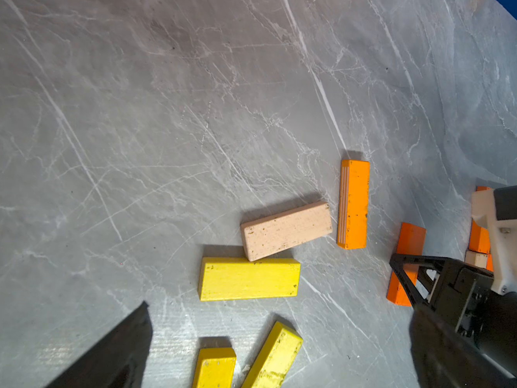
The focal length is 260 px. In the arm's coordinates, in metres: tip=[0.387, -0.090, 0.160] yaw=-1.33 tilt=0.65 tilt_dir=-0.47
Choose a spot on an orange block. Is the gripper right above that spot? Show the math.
Orange block: at (411, 240)
Spot straight below the gripper: (208, 237)
Offset right in the image ~ 0.242 m
Offset up in the image ~ -0.025 m
Image right, in the arm's axes = (cos(yaw), sin(yaw)) = (cos(-1.33), sin(-1.33)) = (0.238, -0.971)
Image up, in the arm's axes = (-sin(yaw), cos(yaw)) = (0.971, 0.238)
Move = offset right * image right + offset up * image up = 0.242 * (0.238, -0.971) + (-0.025) * (0.971, 0.238) = (0.033, -0.241) m
Goal = tip + move = (0.387, -0.090) + (0.033, -0.241) = (0.420, -0.331) m
Length of the move = sqrt(0.033**2 + (-0.241)**2) = 0.243 m
Lined up (within 0.02 m)? 0.243 >= 0.02, so no
